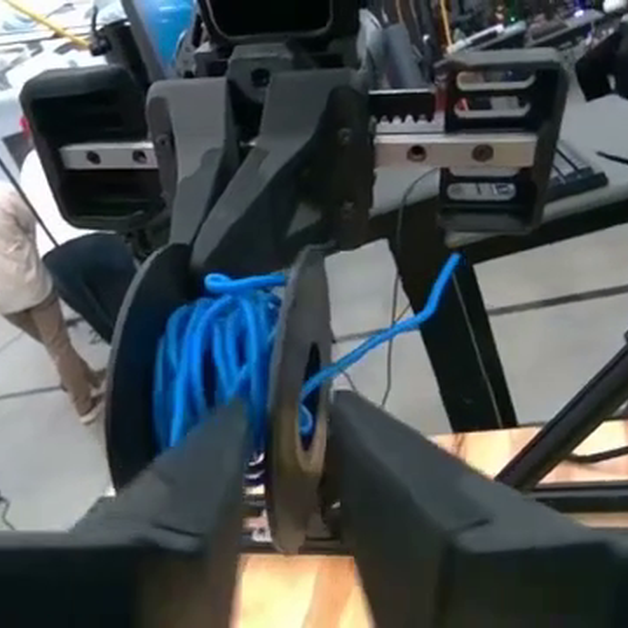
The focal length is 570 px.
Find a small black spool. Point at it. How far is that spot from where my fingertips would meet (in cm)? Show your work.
Where the fingertips would meet: pixel (299, 418), depth ≈ 11.0 cm
Small black spool: pixel (302, 342), depth ≈ 11.2 cm
Forward = object depth - fingertip depth = 11.2 - 11.0 = 0.2 cm
Right of the fingertips ≈ 0.1 cm
Down from the fingertips ≈ -1.4 cm
Straight-line distance = √(forward² + right² + down²) = √(0.2² + 0.1² + (-1.4)²) = 1.4 cm
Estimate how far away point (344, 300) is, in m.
3.055
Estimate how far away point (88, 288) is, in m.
2.463
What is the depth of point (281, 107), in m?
0.166
